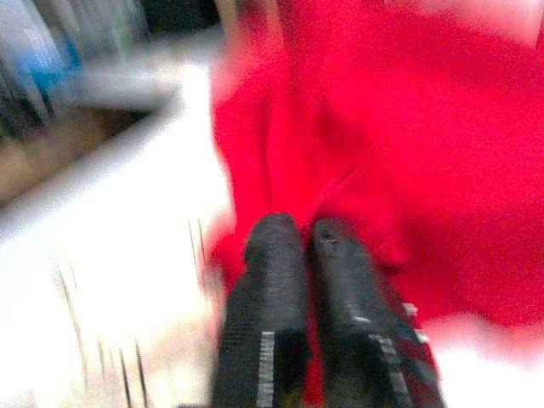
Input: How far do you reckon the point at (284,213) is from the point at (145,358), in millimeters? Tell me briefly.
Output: ~122 millimetres
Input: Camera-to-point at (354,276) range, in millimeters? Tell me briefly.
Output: Roughly 65 millimetres from the viewpoint.
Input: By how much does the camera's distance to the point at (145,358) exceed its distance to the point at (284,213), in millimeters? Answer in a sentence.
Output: The point at (145,358) is farther by 76 millimetres.
